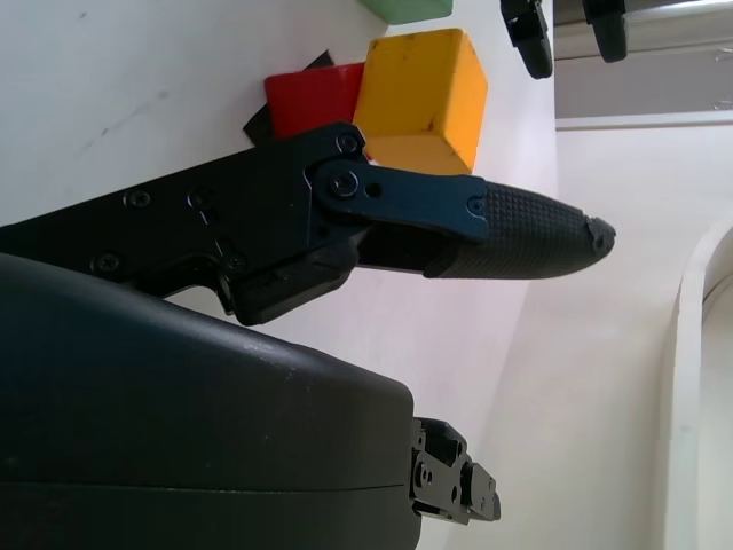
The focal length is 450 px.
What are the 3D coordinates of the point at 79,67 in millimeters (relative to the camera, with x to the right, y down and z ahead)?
(-100, -71, 151)

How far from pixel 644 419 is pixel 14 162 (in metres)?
0.771

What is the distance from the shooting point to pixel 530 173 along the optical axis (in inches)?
25.46

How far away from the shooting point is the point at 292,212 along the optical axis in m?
0.085

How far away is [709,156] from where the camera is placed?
1.015 m

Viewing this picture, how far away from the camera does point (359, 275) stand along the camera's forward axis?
316 mm

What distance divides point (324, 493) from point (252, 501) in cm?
1.4

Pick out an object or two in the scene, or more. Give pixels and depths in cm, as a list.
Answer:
- red block [310,97]: 20.7 cm
- yellow block [422,100]: 18.8 cm

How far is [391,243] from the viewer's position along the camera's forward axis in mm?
98

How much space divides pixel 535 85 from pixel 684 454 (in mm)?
491

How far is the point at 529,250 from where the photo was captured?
0.328ft

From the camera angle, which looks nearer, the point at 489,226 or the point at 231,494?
the point at 231,494

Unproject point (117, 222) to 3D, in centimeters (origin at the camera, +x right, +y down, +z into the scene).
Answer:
(-4.3, -0.9, 7.5)

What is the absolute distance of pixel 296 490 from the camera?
0.069 m

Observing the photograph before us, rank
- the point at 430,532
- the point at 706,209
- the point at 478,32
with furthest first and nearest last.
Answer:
1. the point at 706,209
2. the point at 430,532
3. the point at 478,32

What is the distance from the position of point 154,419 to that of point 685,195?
1.144 m

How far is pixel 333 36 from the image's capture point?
0.259m

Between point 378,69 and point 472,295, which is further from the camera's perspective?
point 472,295
